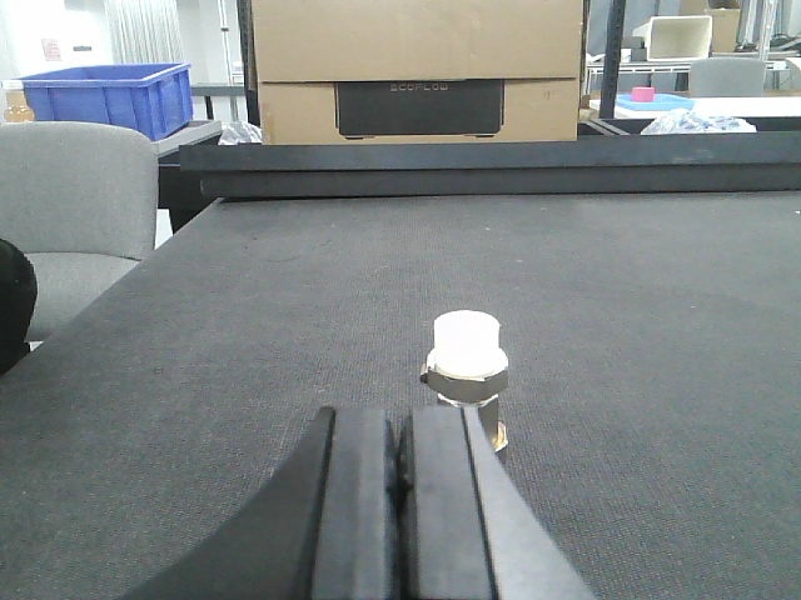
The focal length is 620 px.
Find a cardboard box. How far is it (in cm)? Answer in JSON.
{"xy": [421, 68], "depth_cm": 85.7}
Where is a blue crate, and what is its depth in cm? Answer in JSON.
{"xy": [112, 96], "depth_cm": 140.7}
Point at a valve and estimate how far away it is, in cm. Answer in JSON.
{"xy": [467, 369], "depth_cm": 30.2}
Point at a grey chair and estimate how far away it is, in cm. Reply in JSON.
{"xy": [68, 199], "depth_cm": 114.0}
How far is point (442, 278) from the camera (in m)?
0.602
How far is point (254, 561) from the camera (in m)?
0.069
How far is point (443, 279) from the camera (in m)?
0.599
